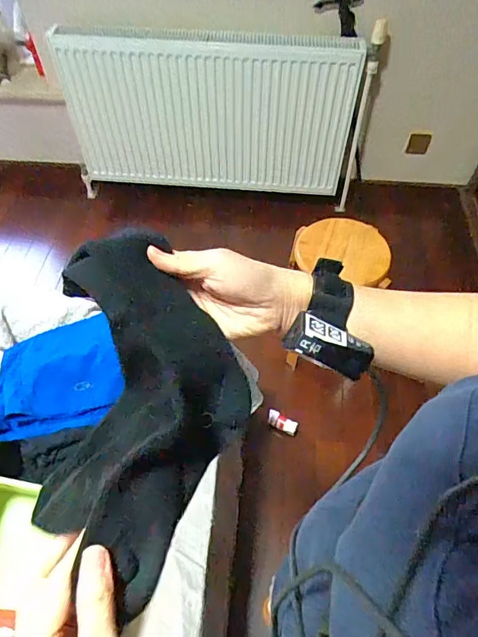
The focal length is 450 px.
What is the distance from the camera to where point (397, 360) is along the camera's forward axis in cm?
38.7

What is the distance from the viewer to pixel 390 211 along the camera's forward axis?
1.903m

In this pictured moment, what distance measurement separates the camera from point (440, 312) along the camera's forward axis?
399mm

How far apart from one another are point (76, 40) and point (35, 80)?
0.371 meters

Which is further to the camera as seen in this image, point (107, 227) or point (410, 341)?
point (107, 227)

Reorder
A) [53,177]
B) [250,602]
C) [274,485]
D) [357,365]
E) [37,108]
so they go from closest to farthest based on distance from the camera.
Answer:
[357,365]
[250,602]
[274,485]
[37,108]
[53,177]

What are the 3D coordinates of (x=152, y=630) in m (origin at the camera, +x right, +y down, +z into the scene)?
(-0.138, 0.497, 0.716)

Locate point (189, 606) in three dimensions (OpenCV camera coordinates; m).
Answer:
(-0.082, 0.478, 0.747)

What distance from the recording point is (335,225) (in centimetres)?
133.8

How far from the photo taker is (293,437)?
1404mm

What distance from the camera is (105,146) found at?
1.668 m

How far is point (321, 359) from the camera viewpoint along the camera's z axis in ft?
1.157

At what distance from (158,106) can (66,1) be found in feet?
1.238

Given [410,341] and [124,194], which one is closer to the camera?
[410,341]

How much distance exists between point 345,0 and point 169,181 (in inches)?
34.28

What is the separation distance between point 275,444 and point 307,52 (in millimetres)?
1165

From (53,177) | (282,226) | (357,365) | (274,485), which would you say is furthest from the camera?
(282,226)

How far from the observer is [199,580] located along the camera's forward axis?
2.533 feet

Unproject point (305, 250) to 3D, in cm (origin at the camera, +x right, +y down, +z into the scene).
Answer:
(18.7, -19.4, 127.3)

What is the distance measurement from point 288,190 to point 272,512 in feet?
4.022

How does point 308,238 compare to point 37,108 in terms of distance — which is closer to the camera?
point 308,238

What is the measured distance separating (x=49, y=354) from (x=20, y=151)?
1.236m

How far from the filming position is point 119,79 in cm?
143.7
